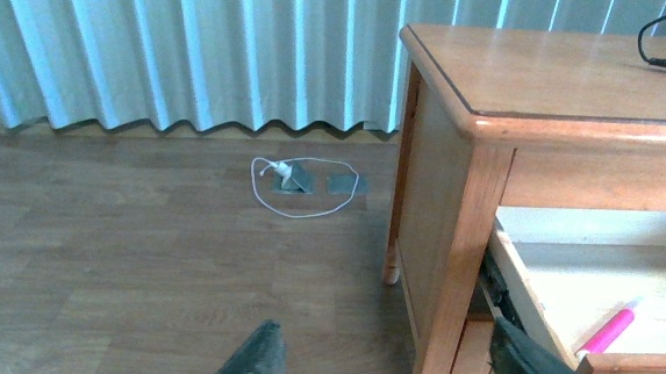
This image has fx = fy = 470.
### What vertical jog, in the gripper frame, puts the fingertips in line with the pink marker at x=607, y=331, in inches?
9.1 inches down.

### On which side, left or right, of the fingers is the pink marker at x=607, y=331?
Right.

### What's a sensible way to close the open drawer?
Push its front in gently and evenly.

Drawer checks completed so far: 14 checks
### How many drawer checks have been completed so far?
So far, 14 drawer checks have been completed.

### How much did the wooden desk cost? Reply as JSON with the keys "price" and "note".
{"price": null, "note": "The photo can't show what the desk cost."}

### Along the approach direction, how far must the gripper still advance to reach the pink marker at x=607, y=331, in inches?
10.6 inches.

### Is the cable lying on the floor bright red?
No, it's white.

